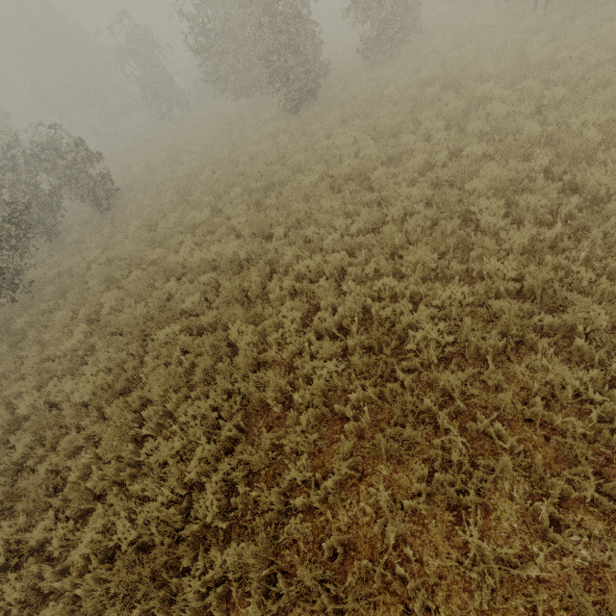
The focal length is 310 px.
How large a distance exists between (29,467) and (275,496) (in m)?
5.62

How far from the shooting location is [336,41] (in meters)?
26.7

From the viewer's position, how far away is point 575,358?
4.07 meters

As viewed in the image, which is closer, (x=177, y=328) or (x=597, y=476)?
(x=597, y=476)

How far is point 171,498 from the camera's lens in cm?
466

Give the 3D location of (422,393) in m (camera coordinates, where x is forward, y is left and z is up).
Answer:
(4.49, -1.66, -1.24)

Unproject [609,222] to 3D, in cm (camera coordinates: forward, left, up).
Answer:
(487, -477, 135)

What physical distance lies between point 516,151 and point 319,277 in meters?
5.41

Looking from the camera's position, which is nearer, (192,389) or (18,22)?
(192,389)

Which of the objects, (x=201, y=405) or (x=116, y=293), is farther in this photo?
(x=116, y=293)

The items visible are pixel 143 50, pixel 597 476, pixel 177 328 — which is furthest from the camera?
pixel 143 50

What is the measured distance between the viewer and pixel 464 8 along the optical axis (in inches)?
659

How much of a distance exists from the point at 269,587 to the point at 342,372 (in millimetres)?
2860

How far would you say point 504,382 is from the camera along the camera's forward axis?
13.2 ft

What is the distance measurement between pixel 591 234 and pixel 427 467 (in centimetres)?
413

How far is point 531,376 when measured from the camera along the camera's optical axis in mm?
4125

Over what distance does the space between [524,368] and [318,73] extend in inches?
756

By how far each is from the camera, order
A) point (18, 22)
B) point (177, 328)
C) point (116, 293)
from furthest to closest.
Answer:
point (18, 22), point (116, 293), point (177, 328)

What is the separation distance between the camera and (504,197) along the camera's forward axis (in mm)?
6285

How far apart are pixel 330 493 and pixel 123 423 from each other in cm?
387

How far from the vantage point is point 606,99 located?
22.6 ft

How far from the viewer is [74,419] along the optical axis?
624 centimetres
